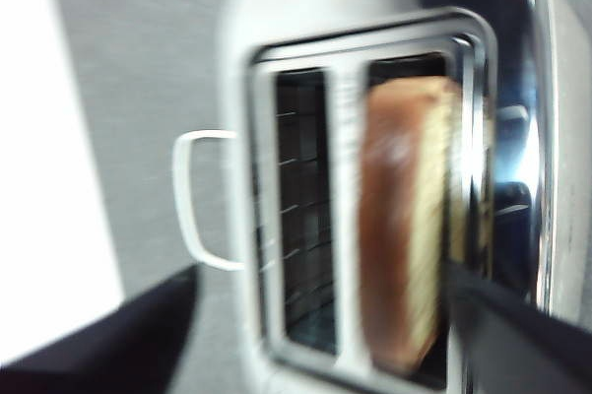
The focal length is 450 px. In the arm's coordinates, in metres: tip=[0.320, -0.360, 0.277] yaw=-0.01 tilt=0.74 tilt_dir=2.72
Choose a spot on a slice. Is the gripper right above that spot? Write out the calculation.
Slice: pixel (404, 226)
Where the gripper would land: (384, 270)
Error right in the picture ≈ 0.007 m
Error up in the picture ≈ 0.015 m
Picture right, in the arm's axes = (cos(yaw), sin(yaw)) = (cos(-0.01), sin(-0.01)) = (1.000, -0.010)
Picture up, in the arm's axes = (-sin(yaw), cos(yaw)) = (0.010, 1.000)
Move = error right × picture right + error up × picture up = 0.007 × (1.000, -0.010) + 0.015 × (0.010, 1.000) = (0.007, 0.015) m
New position = tip + move = (0.320, -0.360) + (0.007, 0.015) = (0.327, -0.345) m
Length of the move = √(0.007² + 0.015²) = 0.017 m
Lined up (within 0.02 m)? 0.017 < 0.02, so yes
